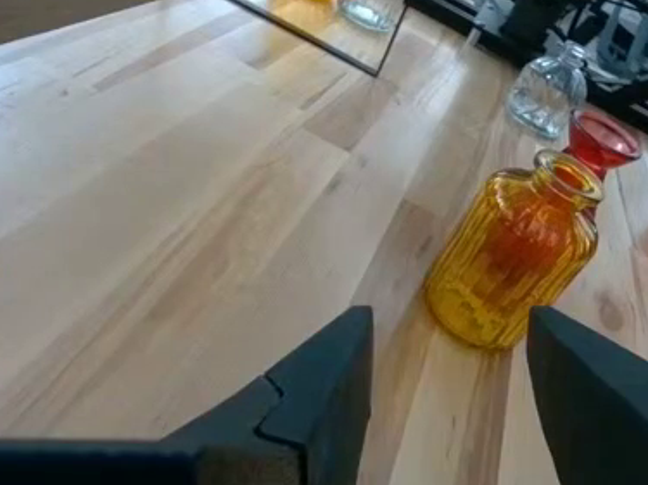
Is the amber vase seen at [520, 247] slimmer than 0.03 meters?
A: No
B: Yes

A: No

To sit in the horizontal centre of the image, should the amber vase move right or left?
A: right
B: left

B: left

